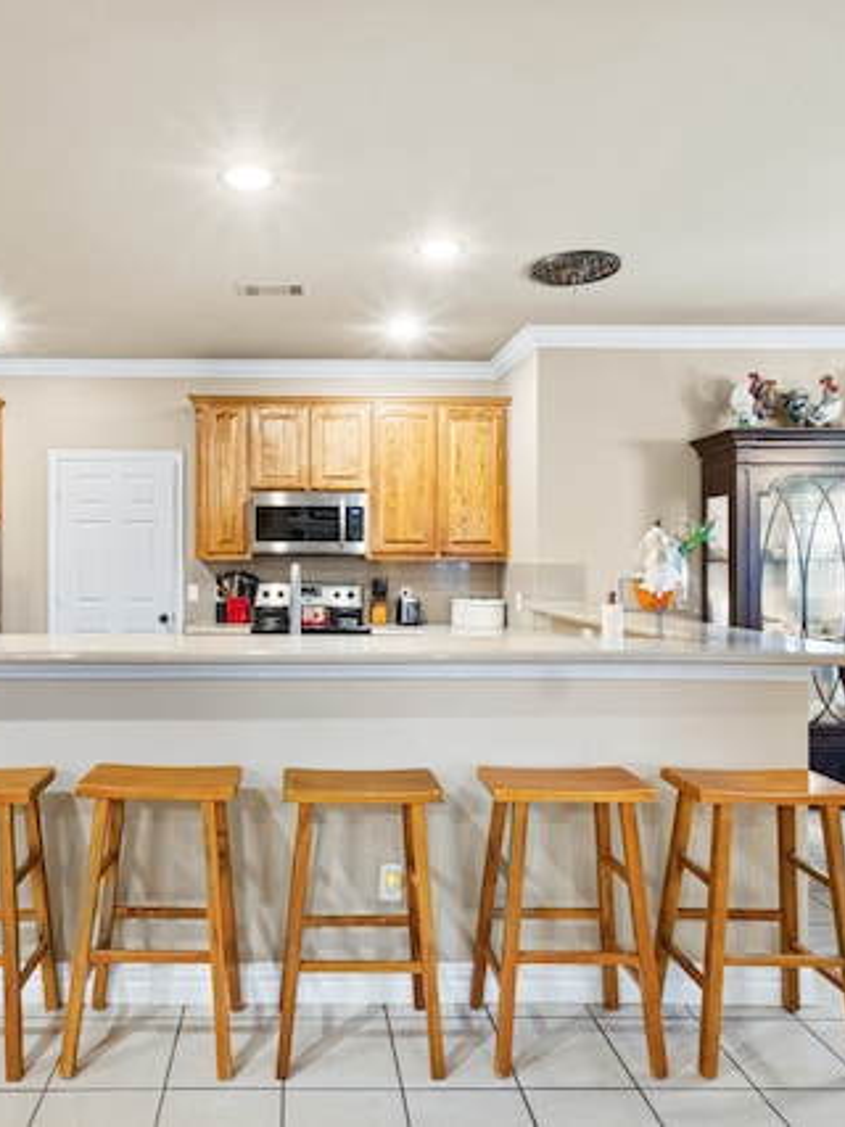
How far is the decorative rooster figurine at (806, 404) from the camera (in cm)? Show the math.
Opposite edges: (780, 400), (844, 400)
Real size ≈ 33.9 cm
Size in pixels = 844 - 780 = 64 px
Focal length ≈ 840 px
Distance from the camera = focal length × real size / size in pixels = 840 × 33.9 / 64 = 444.9 cm
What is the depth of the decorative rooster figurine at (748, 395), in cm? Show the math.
Opposite edges: (748, 372), (750, 427)
Real size ≈ 28.9 cm
Size in pixels = √((750 - 748)² + (427 - 372)²) = 55 px
Distance from the camera = focal length × real size / size in pixels = 840 × 28.9 / 55 = 441.4 cm
